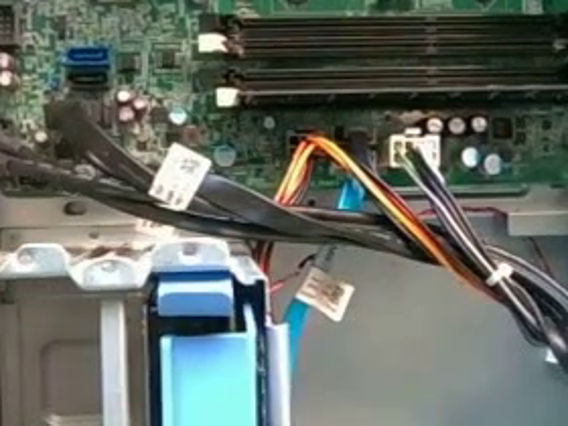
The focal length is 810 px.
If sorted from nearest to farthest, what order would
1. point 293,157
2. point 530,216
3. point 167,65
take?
point 293,157
point 167,65
point 530,216

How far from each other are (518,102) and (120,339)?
212mm

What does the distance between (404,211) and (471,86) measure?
75 millimetres

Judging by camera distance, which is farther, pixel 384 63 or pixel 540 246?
pixel 540 246

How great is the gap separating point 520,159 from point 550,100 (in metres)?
0.026

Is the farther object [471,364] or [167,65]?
[471,364]

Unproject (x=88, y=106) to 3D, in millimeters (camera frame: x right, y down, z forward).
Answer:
(-75, -41, 305)

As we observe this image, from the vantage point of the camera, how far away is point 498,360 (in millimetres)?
351

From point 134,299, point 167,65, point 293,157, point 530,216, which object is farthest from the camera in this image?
point 530,216

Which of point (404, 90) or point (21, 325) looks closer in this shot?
point (404, 90)

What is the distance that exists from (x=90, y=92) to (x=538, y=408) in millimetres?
232

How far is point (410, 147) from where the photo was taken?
0.991 feet

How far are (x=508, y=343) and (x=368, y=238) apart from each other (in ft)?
0.391

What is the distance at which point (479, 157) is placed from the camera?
32.2 centimetres

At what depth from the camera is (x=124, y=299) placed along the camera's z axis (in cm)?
18.0

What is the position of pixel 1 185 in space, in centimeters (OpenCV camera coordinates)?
(-10.8, -1.0, 30.2)

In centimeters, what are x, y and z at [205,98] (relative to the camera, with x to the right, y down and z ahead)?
(-3.1, -4.5, 31.5)

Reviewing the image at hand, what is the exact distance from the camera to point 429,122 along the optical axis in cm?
31.5

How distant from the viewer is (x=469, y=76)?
318 mm

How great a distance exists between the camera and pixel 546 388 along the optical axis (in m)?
0.353

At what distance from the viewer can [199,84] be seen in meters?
0.314

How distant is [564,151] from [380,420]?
13.7 centimetres

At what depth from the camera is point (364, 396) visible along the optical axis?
34.5 cm
